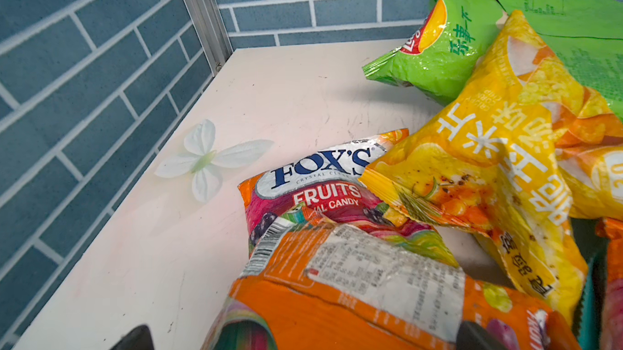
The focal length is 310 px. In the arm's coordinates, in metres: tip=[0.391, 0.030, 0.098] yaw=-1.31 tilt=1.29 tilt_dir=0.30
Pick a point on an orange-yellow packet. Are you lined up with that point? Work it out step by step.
Orange-yellow packet: pixel (337, 324)
Spot straight below the gripper: (303, 347)
Offset right in the picture ≈ 0.011 m
Offset up in the picture ≈ 0.006 m
Picture right, in the arm's axes = (cos(yaw), sin(yaw)) = (cos(-1.31), sin(-1.31)) = (0.258, -0.966)
Picture up, in the arm's axes = (-sin(yaw), cos(yaw)) = (0.966, 0.258)
Move = offset right × picture right + offset up × picture up = 0.011 × (0.258, -0.966) + 0.006 × (0.966, 0.258) = (0.009, -0.009) m
Goal = tip + move = (0.391, 0.030) + (0.009, -0.009) = (0.400, 0.021) m
Distance to move = √(0.009² + (-0.009)²) = 0.013 m
Lined up (within 0.02 m)? 0.013 < 0.02, so yes
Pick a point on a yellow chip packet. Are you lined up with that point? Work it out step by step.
Yellow chip packet: pixel (526, 155)
Spot straight below the gripper: (303, 347)
Offset right in the picture ≈ 0.101 m
Offset up in the picture ≈ 0.065 m
Picture right, in the arm's axes = (cos(yaw), sin(yaw)) = (cos(-1.31), sin(-1.31)) = (0.258, -0.966)
Picture up, in the arm's axes = (-sin(yaw), cos(yaw)) = (0.966, 0.258)
Move = offset right × picture right + offset up × picture up = 0.101 × (0.258, -0.966) + 0.065 × (0.966, 0.258) = (0.089, -0.081) m
Goal = tip + move = (0.391, 0.030) + (0.089, -0.081) = (0.480, -0.051) m
Distance to move = √(0.089² + (-0.081)²) = 0.120 m
Lined up (within 0.02 m)? 0.120 ≥ 0.02, so no
